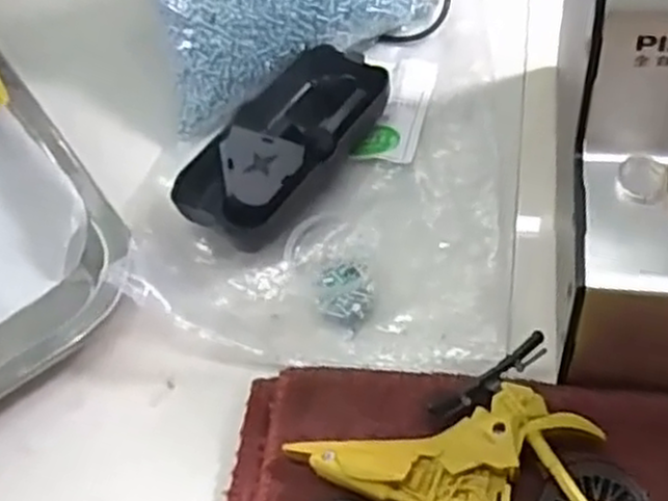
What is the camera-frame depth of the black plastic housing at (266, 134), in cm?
36.5
